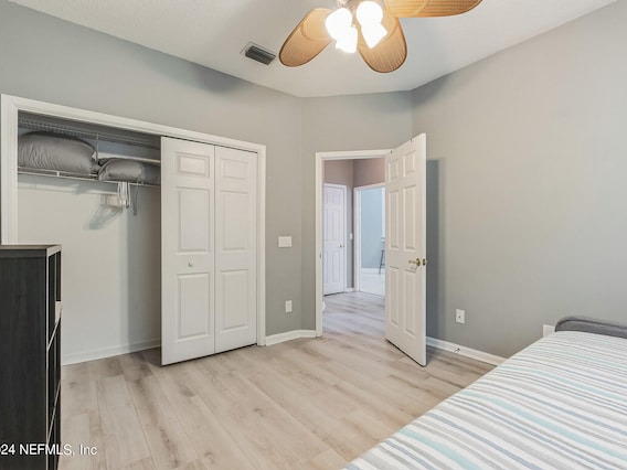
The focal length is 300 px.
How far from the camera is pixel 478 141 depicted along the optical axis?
260 cm

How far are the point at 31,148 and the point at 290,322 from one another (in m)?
2.61

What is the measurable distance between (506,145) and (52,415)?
322 centimetres

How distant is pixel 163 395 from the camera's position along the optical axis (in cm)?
215

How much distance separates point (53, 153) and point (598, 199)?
3.93 meters

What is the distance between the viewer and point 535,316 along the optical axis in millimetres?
2251

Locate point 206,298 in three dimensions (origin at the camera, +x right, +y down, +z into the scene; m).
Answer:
(-0.97, 0.58, 2.84)

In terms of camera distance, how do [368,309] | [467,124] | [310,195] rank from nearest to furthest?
1. [467,124]
2. [310,195]
3. [368,309]

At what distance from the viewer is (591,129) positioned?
1.97m

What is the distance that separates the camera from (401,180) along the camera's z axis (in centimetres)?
290

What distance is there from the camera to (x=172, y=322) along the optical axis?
2.66 metres

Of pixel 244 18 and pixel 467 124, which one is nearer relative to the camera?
pixel 244 18

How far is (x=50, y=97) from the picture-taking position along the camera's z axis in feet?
7.20

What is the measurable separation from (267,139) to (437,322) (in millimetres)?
2520

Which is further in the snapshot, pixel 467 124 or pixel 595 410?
pixel 467 124

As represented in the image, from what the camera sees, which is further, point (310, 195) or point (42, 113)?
point (310, 195)

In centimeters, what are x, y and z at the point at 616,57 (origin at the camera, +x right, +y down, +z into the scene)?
(195, -114, 186)

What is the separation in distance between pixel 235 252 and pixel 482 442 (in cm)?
263

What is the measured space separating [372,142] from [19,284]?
2.94 metres

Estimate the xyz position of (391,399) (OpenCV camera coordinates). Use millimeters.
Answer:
(532, 1115, 2028)

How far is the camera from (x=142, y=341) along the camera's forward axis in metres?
2.97

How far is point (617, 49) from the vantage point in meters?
1.86

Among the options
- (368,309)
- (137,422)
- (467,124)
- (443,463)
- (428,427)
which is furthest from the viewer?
(368,309)
